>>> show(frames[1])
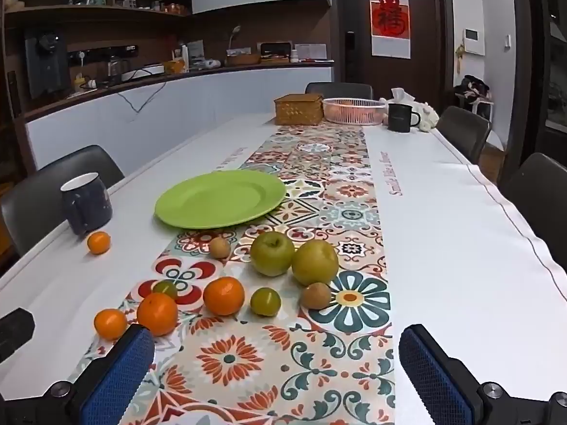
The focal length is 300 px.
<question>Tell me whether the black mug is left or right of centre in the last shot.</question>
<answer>left</answer>
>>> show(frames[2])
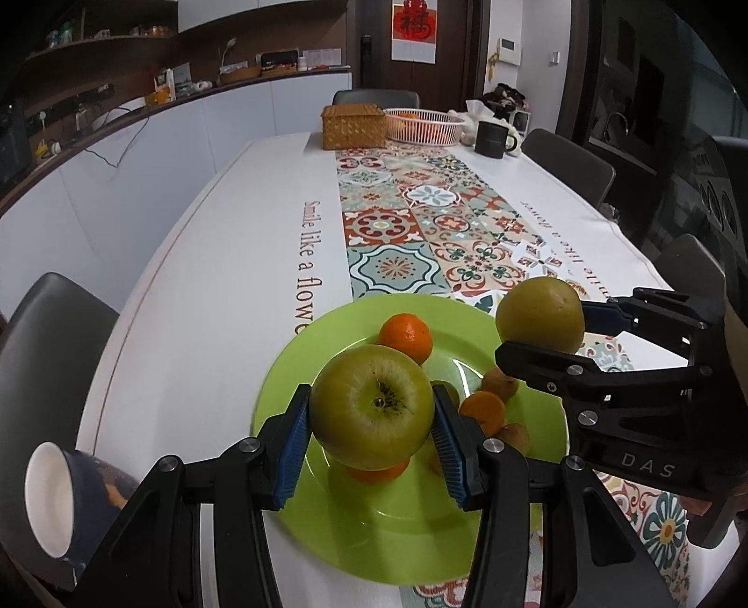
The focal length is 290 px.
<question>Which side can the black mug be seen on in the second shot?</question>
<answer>right</answer>
